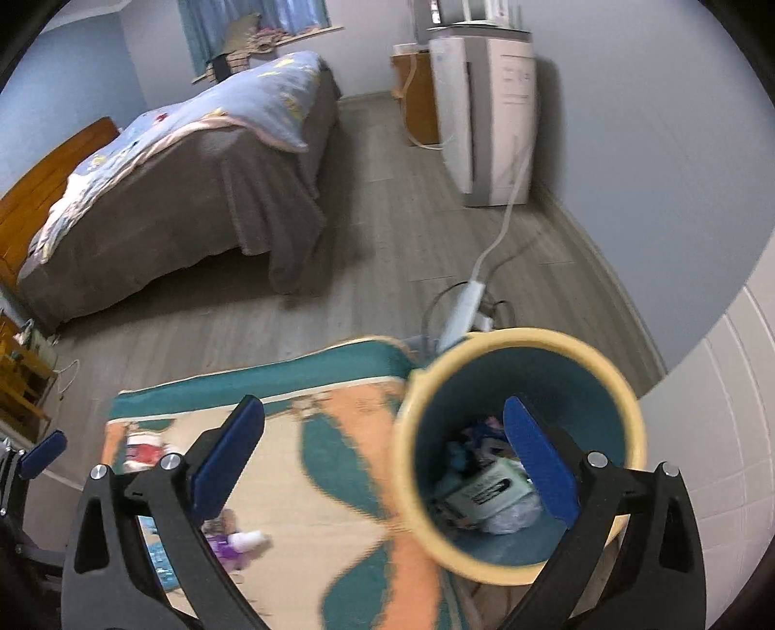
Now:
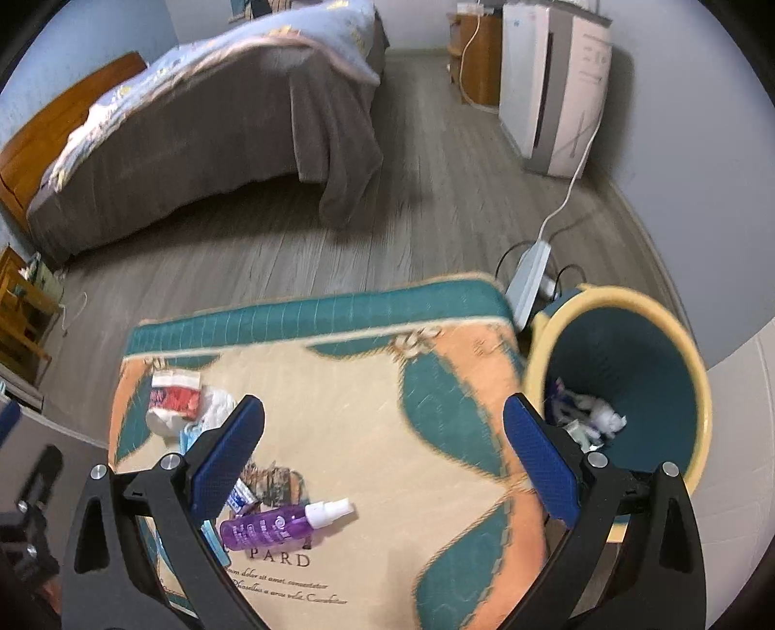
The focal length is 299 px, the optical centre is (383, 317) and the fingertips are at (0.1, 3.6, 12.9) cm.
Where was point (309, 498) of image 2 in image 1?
[239, 530]
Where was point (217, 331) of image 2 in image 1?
[172, 400]
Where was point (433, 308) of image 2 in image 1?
[325, 374]
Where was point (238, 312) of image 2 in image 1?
[187, 383]
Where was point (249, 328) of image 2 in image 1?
[194, 397]
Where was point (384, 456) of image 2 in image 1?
[289, 498]
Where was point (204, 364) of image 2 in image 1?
[164, 427]
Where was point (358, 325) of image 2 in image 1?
[269, 392]
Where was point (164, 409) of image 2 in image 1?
[136, 462]
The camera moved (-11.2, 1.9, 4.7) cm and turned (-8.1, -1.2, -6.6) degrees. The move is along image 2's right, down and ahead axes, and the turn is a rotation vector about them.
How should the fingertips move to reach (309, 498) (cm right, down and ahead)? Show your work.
In image 1: (239, 530)
Lens distortion: too large to triangulate
Depth by eye ≈ 22.4 cm
Right of the camera ≈ -6.6 cm
Down from the camera ≈ 16.1 cm
From the fingertips = (right, down, depth) - fingertips = (-6.6, 16.1, 22.4) - (0.1, 3.6, 12.9) = (-6.7, 12.5, 9.5) cm
Would closing now pinch that exact spot? no
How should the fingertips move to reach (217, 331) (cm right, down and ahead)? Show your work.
In image 1: (172, 400)
Lens distortion: too large to triangulate
Depth by eye ≈ 31.0 cm
Right of the camera ≈ -19.4 cm
Down from the camera ≈ 1.6 cm
From the fingertips = (right, down, depth) - fingertips = (-19.4, 1.6, 31.0) - (0.1, 3.6, 12.9) = (-19.5, -2.0, 18.1) cm
Would closing now pinch that exact spot? no
